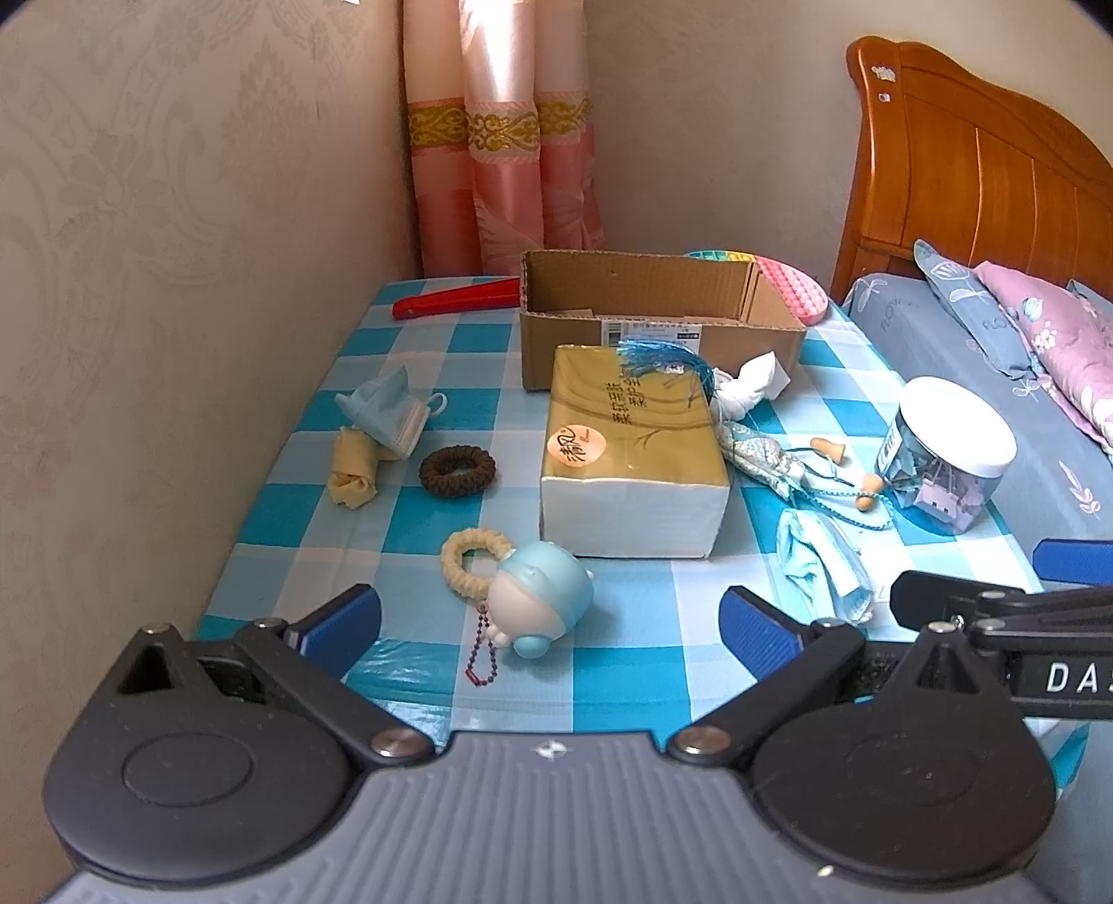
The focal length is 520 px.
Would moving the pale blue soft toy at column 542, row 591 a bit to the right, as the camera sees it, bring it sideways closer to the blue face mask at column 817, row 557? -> Yes
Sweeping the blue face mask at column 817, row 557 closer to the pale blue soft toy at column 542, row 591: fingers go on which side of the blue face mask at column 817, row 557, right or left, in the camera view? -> Right
